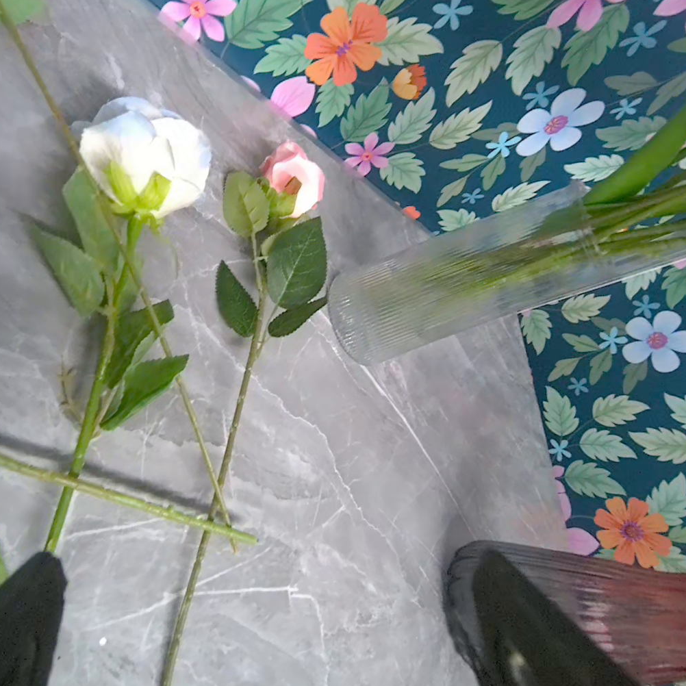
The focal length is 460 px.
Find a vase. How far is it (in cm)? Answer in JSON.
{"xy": [524, 257], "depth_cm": 32.3}
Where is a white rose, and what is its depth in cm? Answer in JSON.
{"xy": [135, 135], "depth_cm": 24.8}
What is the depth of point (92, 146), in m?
0.251
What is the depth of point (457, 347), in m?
0.595
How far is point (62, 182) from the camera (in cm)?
26.7
